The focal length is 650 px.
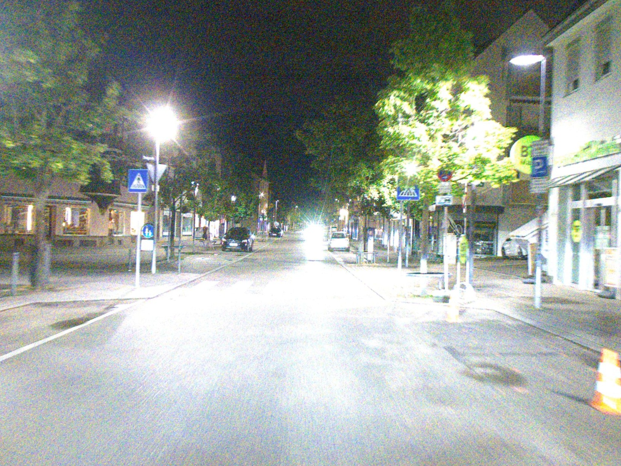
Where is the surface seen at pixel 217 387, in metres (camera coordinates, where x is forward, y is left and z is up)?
(6.78, 0.96, -1.52)

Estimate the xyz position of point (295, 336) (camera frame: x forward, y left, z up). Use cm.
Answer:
(1000, 23, -150)

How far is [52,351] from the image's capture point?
847 centimetres

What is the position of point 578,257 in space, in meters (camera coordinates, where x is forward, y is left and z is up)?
(19.30, -7.95, -0.70)

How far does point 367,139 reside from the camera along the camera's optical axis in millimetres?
35489

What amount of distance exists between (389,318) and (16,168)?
9074mm

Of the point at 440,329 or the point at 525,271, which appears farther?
the point at 525,271

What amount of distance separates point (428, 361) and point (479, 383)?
115cm

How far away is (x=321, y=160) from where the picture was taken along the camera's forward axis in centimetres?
3394

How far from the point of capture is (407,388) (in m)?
6.79

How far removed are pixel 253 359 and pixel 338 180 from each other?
2399 centimetres

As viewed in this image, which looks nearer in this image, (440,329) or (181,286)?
(440,329)

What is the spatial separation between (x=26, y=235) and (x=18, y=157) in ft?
97.6

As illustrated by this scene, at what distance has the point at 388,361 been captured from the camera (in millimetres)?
8112

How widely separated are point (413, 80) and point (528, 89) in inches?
876

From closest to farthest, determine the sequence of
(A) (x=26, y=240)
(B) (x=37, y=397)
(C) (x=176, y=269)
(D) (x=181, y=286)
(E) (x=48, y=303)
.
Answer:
(B) (x=37, y=397), (E) (x=48, y=303), (D) (x=181, y=286), (C) (x=176, y=269), (A) (x=26, y=240)

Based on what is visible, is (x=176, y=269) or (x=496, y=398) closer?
(x=496, y=398)

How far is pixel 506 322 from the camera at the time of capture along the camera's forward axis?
11600 mm

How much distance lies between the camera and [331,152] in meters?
32.6

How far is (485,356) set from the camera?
839cm

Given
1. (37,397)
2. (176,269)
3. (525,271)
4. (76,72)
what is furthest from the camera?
(176,269)

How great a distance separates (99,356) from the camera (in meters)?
8.25

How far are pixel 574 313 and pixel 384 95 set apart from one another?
6730mm
